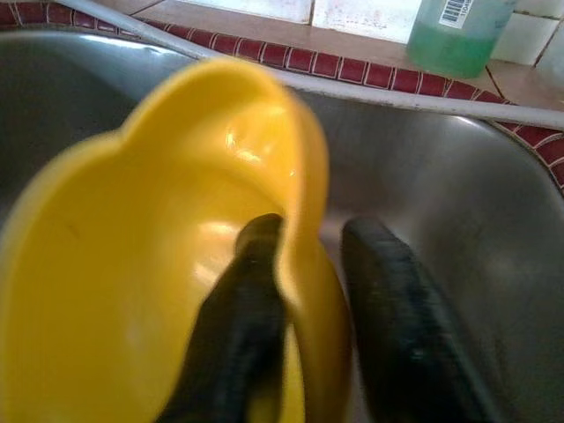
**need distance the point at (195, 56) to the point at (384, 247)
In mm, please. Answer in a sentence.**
The 3D distance between the point at (195, 56) and the point at (384, 247) comes to 222 millimeters.

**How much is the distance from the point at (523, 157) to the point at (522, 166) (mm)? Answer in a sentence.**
The direct distance between the point at (523, 157) and the point at (522, 166) works out to 6 millimeters.

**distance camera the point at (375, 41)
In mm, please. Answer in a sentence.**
The point at (375, 41) lies at roughly 296 millimeters from the camera.

